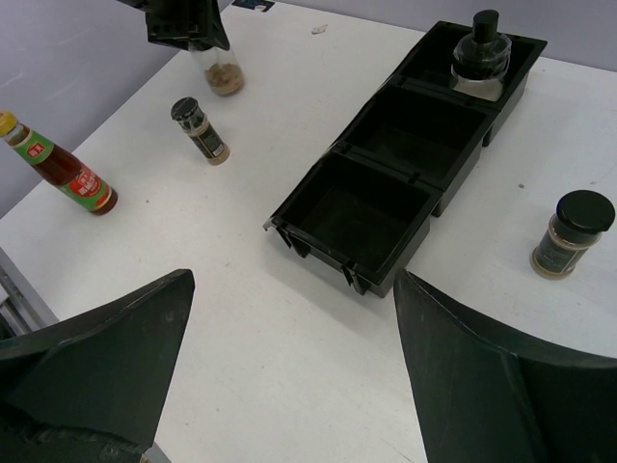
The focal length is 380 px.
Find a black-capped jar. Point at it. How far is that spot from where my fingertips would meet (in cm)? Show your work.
Where the fingertips would meet: pixel (292, 279), depth ≈ 14.9 cm
Black-capped jar: pixel (585, 214), depth ≈ 30.8 cm
Ahead = object depth - fingertip depth = 30.8 - 14.9 = 15.9 cm
Right of the fingertips ≈ 23.5 cm
Down from the fingertips ≈ -3.5 cm
Distance = √(ahead² + right² + down²) = √(15.9² + 23.5² + (-3.5)²) = 28.6 cm
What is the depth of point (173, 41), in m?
0.563
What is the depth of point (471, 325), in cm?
9.0
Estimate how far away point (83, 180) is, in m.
0.555
